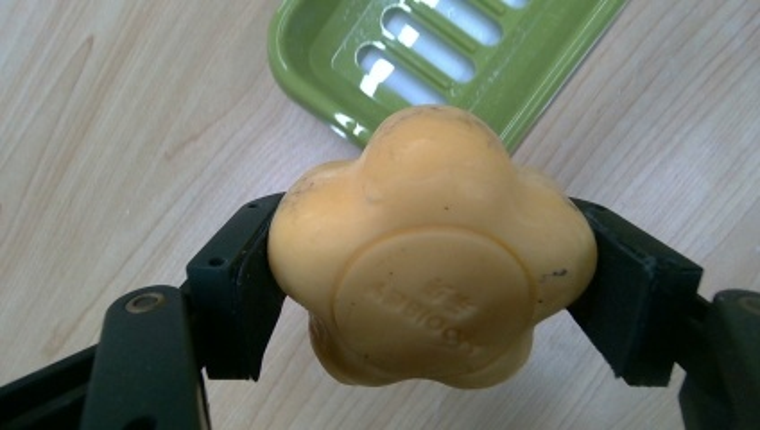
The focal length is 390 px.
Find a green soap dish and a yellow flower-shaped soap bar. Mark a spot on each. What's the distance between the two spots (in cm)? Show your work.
Green soap dish: pixel (484, 56), depth ~ 15.2 cm
Yellow flower-shaped soap bar: pixel (434, 246), depth ~ 6.0 cm
Gap in the image plane ~ 7.5 cm
Depth gap = 15.2 - 6.0 = 9.2 cm
Total distance = sqrt(gap in the image plane**2 + depth gap**2) = sqrt(7.5**2 + 9.2**2) = 11.9 cm
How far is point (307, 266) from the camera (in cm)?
6.3
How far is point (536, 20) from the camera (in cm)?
14.6
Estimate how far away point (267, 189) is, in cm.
17.4
